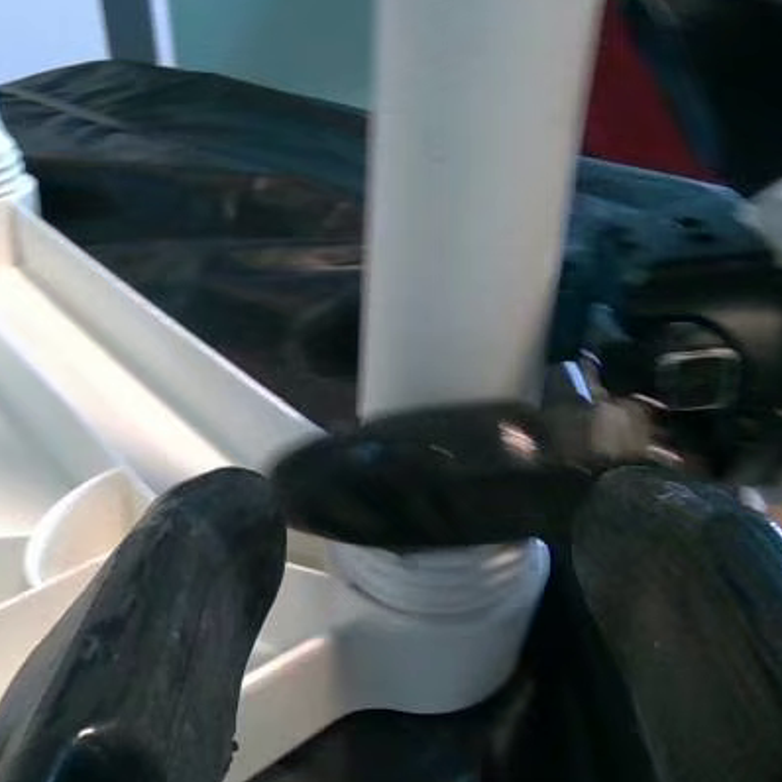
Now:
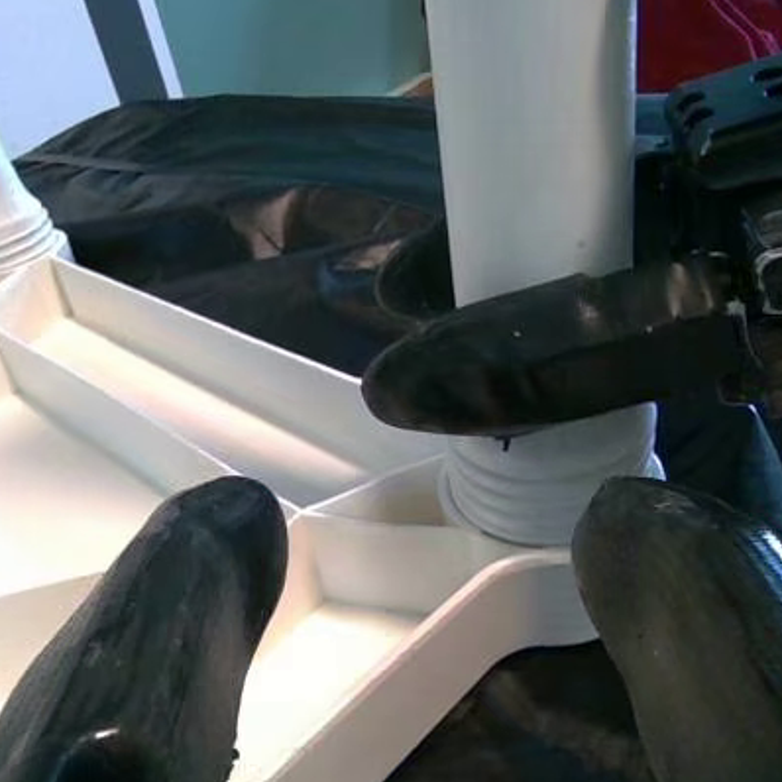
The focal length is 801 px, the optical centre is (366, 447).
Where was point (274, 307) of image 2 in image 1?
[221, 286]
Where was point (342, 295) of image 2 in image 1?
[288, 288]
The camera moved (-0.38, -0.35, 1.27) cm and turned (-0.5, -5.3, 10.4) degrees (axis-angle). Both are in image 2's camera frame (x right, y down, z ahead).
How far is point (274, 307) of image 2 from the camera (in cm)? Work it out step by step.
Match in image 1: (221, 286)
Lens distortion: small
With the camera's turn undone = (221, 286) rotated by (0.5, 5.3, -10.4) degrees = (269, 303)
Parallax in x = 269 - 274 = -5 px, too small to triangulate
Estimated depth ≈ 31.3 cm
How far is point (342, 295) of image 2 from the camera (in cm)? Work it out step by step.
Match in image 1: (288, 288)
Lens distortion: small
With the camera's turn undone = (288, 288) rotated by (0.5, 5.3, -10.4) degrees = (334, 292)
Parallax in x = 334 - 342 = -8 px, too small to triangulate
Estimated depth ≈ 30.2 cm
